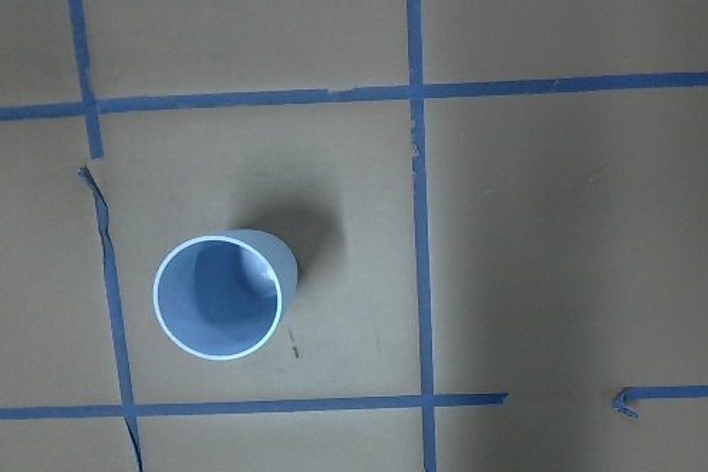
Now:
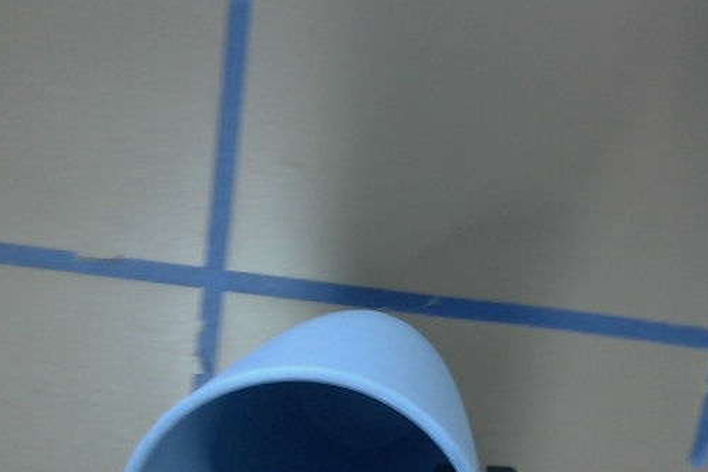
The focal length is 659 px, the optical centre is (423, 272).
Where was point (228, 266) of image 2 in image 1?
[426, 87]
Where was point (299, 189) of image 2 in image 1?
[464, 29]
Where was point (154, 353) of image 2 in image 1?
[387, 154]
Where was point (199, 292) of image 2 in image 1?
[411, 108]
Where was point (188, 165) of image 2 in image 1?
[394, 26]
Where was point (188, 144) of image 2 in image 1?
[392, 13]
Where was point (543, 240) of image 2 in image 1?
[622, 32]
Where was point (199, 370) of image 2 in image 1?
[417, 160]
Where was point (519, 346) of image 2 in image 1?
[617, 105]
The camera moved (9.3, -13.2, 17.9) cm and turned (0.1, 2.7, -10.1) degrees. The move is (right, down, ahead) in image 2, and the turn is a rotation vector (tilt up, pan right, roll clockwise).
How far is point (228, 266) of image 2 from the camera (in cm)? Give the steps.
Match in image 1: (426, 87)
Lens distortion: small
With the camera's turn undone = (426, 87) rotated by (-0.1, -2.7, 10.1) degrees = (427, 89)
Parallax in x = 427 - 228 = 199 px
Pixels from centre = 427 - 423 = 4 px
Depth = (focal length × move right - pixels from centre × move ahead) / parallax = (659 × 9.3 - 4 × 17.9) / 199 = (6128.7 - 71.6) / 199 = 6057.1 / 199 = 30.4 cm
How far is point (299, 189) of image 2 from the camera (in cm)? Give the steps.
Match in image 1: (464, 29)
Lens distortion: small
With the camera's turn undone = (464, 29) rotated by (-0.1, -2.7, 10.1) degrees = (475, 39)
Parallax in x = 475 - 299 = 176 px
Pixels from centre = 475 - 423 = 52 px
Depth = (focal length × move right - pixels from centre × move ahead) / parallax = (659 × 9.3 - 52 × 17.9) / 176 = (6128.7 - 930.8) / 176 = 5197.9 / 176 = 29.5 cm
